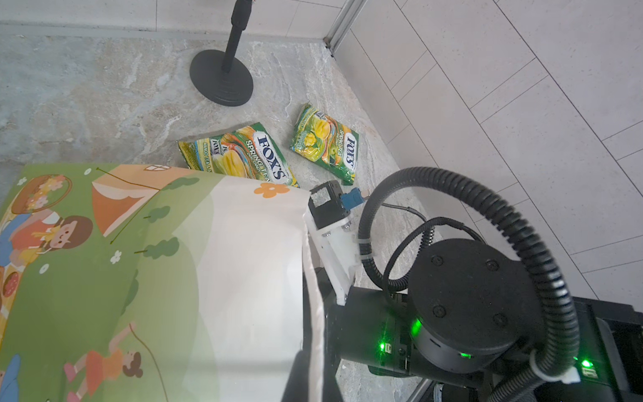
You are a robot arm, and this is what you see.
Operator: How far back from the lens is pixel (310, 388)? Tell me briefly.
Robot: Close to 7.4 cm.
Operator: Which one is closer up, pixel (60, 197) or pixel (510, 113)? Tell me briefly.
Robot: Pixel (60, 197) is nearer.
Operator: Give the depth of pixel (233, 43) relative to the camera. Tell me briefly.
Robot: Roughly 45.3 cm.
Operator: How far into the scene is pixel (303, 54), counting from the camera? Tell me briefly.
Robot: I'd say 65.7 cm.
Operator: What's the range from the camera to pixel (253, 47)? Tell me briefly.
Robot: It's roughly 57.9 cm from the lens.
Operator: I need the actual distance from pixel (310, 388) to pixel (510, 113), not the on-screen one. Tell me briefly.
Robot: Close to 65.5 cm.
